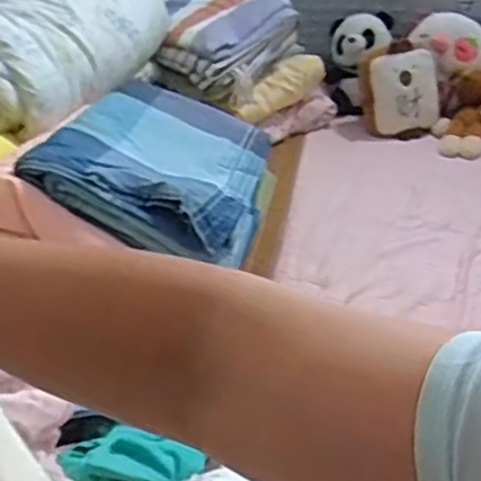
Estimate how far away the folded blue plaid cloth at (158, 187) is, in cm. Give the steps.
Edges: (18, 158), (251, 245)
Real size ≈ 34.3 cm
Size in the image = √((251 - 18)² + (245 - 158)²) = 249 px
Focal length ≈ 740 px
Distance from the camera = focal length × real size / size in the image = 740 × 34.3 / 249 = 101.9 cm
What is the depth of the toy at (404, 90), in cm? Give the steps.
Edges: (402, 40), (402, 139)
Real size ≈ 20.9 cm
Size in the image = 139 - 40 = 99 px
Distance from the camera = focal length × real size / size in the image = 740 × 20.9 / 99 = 156.2 cm
